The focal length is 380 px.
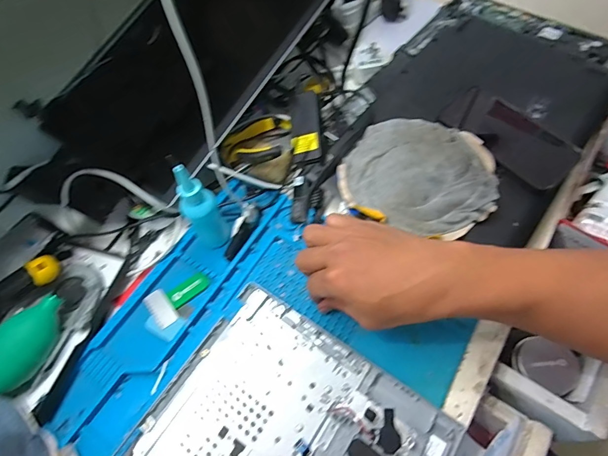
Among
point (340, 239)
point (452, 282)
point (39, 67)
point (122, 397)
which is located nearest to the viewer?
point (452, 282)

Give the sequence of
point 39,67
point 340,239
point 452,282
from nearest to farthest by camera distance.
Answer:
point 452,282, point 340,239, point 39,67

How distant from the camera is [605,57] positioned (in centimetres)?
51.1

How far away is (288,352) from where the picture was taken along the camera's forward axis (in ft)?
1.20

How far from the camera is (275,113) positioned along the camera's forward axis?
50.6cm

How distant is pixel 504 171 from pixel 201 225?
33.9 cm

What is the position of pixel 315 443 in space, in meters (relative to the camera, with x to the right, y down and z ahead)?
(0.010, 0.185, 0.327)

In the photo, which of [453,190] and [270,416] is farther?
[453,190]

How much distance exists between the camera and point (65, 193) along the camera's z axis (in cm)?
42.9

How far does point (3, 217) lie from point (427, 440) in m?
0.55

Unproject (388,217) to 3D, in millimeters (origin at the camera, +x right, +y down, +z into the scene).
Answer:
(86, -10, 388)

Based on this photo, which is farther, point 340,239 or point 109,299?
point 109,299

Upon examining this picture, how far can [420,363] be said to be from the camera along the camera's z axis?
14.11 inches

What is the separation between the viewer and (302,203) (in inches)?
17.14

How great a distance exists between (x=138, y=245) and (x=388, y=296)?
302 millimetres

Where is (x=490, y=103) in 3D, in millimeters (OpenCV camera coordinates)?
(219, -146, 447)

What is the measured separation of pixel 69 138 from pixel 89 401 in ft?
1.01

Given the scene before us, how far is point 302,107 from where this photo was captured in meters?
0.47

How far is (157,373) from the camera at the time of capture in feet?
1.23

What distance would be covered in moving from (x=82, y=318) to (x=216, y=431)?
18.2 centimetres

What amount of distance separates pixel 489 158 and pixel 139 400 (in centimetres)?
43.8

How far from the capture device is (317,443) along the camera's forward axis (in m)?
0.33

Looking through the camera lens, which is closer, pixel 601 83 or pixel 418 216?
pixel 418 216
